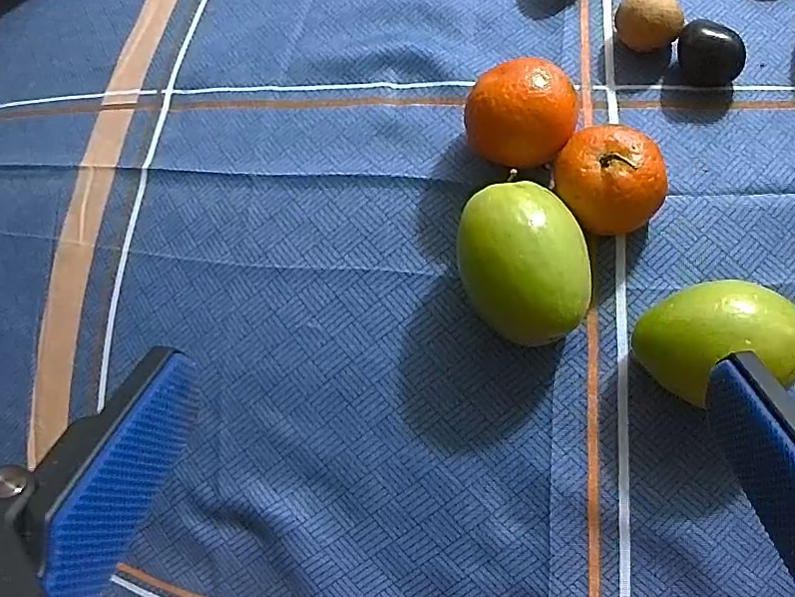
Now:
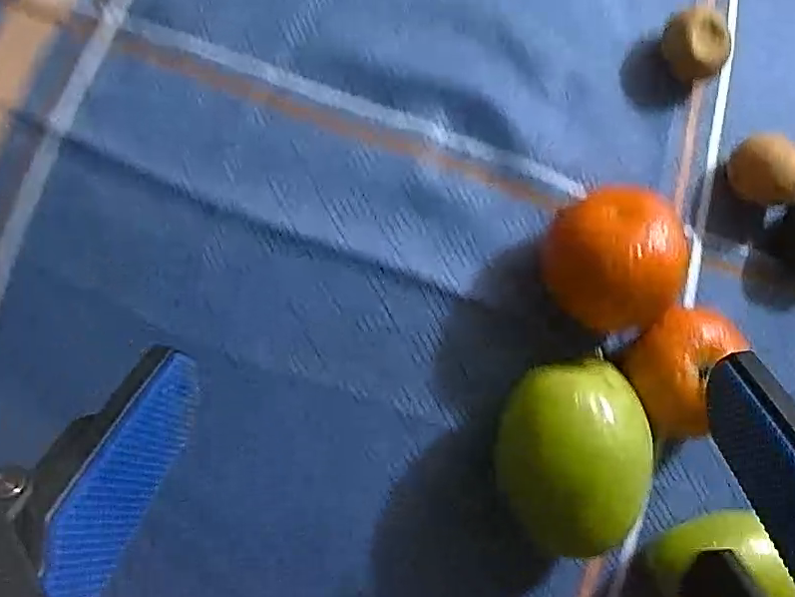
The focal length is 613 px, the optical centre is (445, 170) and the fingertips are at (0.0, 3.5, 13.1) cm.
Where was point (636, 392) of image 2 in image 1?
[556, 194]
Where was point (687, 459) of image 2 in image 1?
[657, 261]
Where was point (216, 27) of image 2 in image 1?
[234, 74]
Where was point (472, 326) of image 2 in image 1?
[440, 200]
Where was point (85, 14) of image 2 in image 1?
[152, 99]
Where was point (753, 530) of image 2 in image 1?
[728, 292]
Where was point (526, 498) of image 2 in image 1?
[491, 304]
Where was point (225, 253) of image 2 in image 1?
[265, 205]
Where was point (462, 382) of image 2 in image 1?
[441, 241]
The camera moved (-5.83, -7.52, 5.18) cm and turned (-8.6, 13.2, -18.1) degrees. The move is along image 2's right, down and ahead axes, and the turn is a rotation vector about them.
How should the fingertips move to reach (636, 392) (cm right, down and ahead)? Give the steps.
In image 1: (556, 194)
Lens distortion: large, but it has little effect on this depth
With the camera's turn undone = (556, 194) rotated by (8.6, -13.2, 18.1) degrees = (417, 114)
Shift in y = 114 - 392 = -278 px
Pixels from centre = 114 - 170 = -56 px
Depth = (focal length · move down - pixels from centre · move ahead) / shift = (613 · (-7.52) - (-56) · 5.18) / (-278) = (-4609.76 - (-290.08)) / (-278) = -4319.68 / (-278) = 15.5 cm
Right of the camera ≈ 5.3 cm
Down from the camera ≈ 6.1 cm
Offset = (right, down, depth) - fingertips = (5.3, 6.1, 15.5) - (0.0, 3.5, 13.1) = (5.3, 2.6, 2.4) cm
If I closed now, would that point be between the fingertips? no
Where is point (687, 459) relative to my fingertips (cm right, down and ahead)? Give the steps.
In image 1: (657, 261)
Lens distortion: too large to triangulate
Depth by eye ≈ 16.3 cm
Right of the camera ≈ 7.4 cm
Down from the camera ≈ 8.9 cm
Offset = (right, down, depth) - fingertips = (7.4, 8.9, 16.3) - (0.0, 3.5, 13.1) = (7.4, 5.4, 3.2) cm
If I closed now, would that point be between the fingertips? no
